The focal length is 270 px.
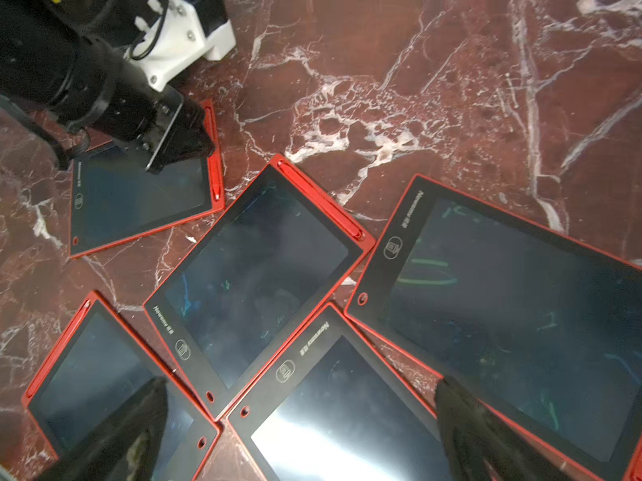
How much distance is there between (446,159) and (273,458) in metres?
0.302

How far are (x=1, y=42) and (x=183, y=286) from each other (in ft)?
0.706

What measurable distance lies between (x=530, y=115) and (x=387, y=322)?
0.727ft

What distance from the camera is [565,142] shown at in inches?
10.07

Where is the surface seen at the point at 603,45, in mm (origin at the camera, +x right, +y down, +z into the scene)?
(257, -167, 268)

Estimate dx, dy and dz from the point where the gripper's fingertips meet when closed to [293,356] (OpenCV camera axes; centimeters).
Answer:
(-1.9, 5.1, 15.7)

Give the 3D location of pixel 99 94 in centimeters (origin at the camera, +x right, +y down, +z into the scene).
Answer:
(-15.2, -9.4, 17.1)

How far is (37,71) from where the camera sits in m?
0.142

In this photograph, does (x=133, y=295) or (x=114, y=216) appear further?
(x=114, y=216)

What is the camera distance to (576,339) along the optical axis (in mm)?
223

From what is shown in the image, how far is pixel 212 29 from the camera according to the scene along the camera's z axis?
0.220m

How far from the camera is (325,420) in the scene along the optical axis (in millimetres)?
238

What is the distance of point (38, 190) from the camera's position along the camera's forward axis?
1.182 ft

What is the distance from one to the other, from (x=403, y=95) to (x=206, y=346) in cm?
31.8

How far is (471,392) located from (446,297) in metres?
0.069

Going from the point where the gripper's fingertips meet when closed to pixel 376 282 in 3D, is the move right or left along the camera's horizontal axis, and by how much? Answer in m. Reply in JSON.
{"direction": "right", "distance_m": 0.057}

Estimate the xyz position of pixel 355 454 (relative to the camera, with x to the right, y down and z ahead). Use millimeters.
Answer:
(27, 165, 229)

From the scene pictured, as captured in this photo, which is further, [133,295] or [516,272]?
[133,295]

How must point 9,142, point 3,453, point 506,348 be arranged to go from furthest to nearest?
point 9,142, point 3,453, point 506,348

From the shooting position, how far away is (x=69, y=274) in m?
0.320

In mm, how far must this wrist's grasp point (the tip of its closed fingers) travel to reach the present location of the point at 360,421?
171

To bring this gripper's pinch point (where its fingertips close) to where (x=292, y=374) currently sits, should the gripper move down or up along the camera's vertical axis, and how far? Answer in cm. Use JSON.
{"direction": "down", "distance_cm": 6.6}

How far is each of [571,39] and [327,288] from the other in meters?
0.319

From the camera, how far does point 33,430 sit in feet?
0.936

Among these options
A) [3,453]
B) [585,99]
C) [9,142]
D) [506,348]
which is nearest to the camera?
[506,348]

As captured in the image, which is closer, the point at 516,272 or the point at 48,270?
the point at 516,272

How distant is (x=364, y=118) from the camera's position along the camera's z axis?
0.294 m
